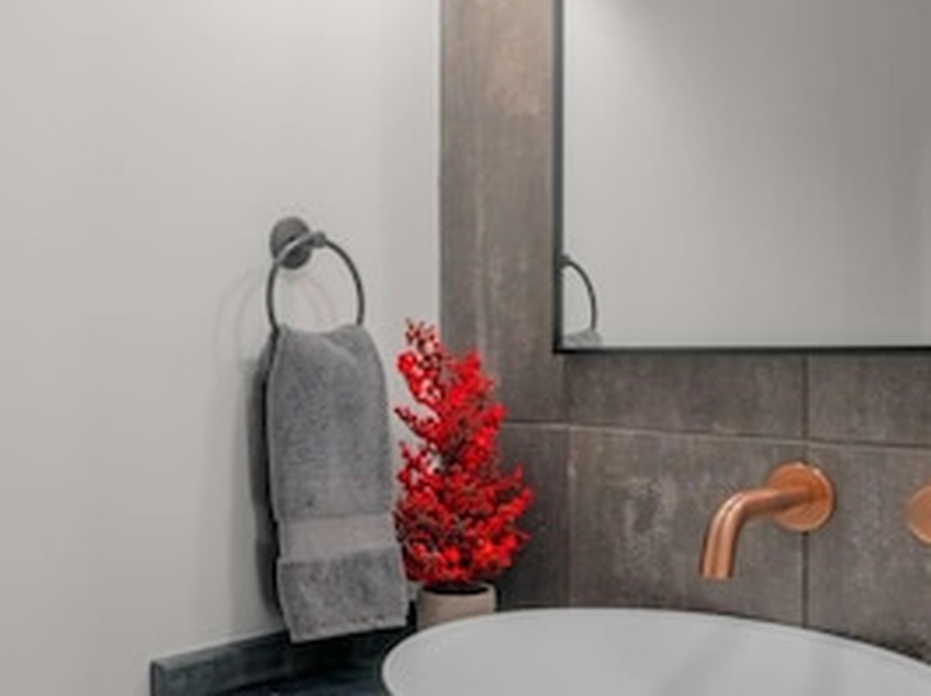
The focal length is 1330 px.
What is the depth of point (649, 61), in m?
1.534
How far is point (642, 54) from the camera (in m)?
1.540
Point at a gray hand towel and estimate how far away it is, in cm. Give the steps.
Position in the image: (330, 484)
Endpoints: (320, 334), (344, 631)
Size in pixels = sqrt((344 - 320)**2 + (631 - 334)**2) = 298 px
True size ~ 33.9 cm
Distance from the camera = focal length * true size / size in pixels = 1330 * 33.9 / 298 = 151.3 cm
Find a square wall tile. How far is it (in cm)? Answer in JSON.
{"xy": [502, 187], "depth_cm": 166.8}
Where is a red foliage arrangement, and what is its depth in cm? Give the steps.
Position in the image: (453, 470)
Endpoints: (428, 323), (467, 585)
Size in pixels = sqrt((467 - 428)**2 + (585 - 323)**2) = 265 px
True size ~ 31.7 cm
Distance from the camera = focal length * true size / size in pixels = 1330 * 31.7 / 265 = 159.1 cm
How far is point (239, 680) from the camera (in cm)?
151.5
